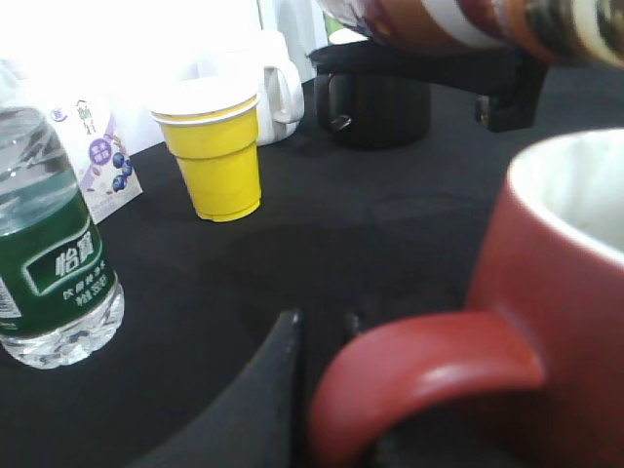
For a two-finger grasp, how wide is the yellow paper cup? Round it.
0.05 metres
